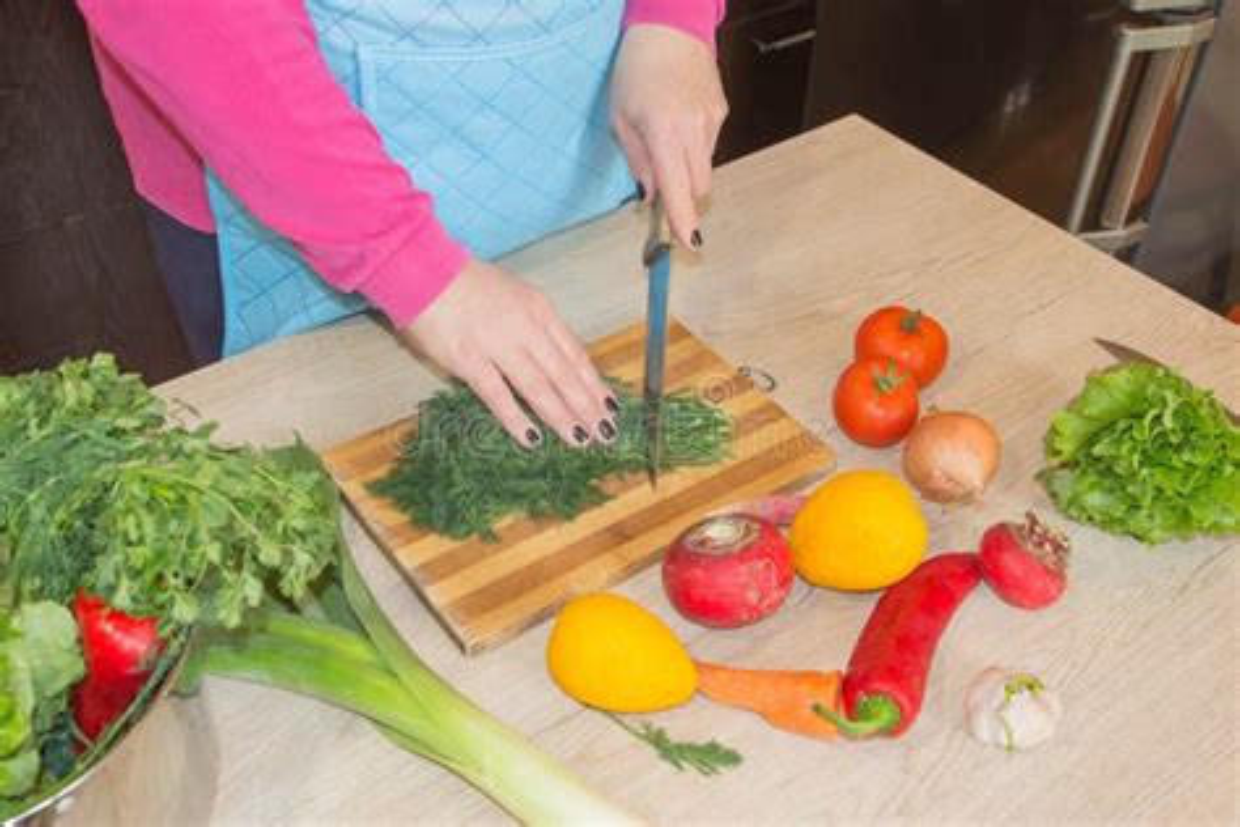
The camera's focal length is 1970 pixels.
(1) What width must the gripper clear to close on the red chili pepper near column 901, row 647?
[A] 1.6 inches
[B] 2.5 inches
Solution: A
(2) Is the orange carrot's width bigger than 2.9 inches?
[A] Yes
[B] No
Solution: B
(3) How long is the yellow lemon near column 618, row 658 in reality?
[A] 2.2 inches
[B] 3.4 inches
[C] 5.0 inches
[D] 7.6 inches
Solution: B
(4) how wide would u say the yellow lemon near column 618, row 658 is
[A] 2.3 inches
[B] 1.1 inches
Solution: A
(5) Depth estimate for the kitchen knife near column 655, row 333, please.
[A] 48.0 inches
[B] 24.7 inches
Solution: A
